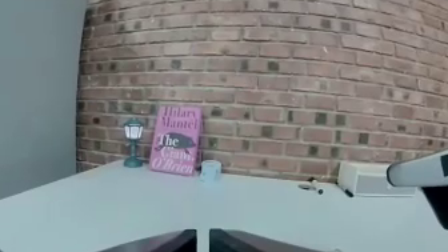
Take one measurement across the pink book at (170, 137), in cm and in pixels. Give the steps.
True span ≈ 15.9 cm
Edges: (154, 135), (198, 142)
Apparent span = √((198 - 154)² + (142 - 135)²) = 45 px
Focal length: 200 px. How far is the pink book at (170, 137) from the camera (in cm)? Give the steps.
Distance = focal length · true span / apparent span = 200 · 15.9 / 45 = 70.7 cm
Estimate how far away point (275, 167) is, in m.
0.704
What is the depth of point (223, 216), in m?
0.418
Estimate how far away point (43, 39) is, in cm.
56.4
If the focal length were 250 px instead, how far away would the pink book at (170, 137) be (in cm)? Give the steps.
Distance = focal length · true span / apparent span = 250 · 15.9 / 45 = 88.3 cm
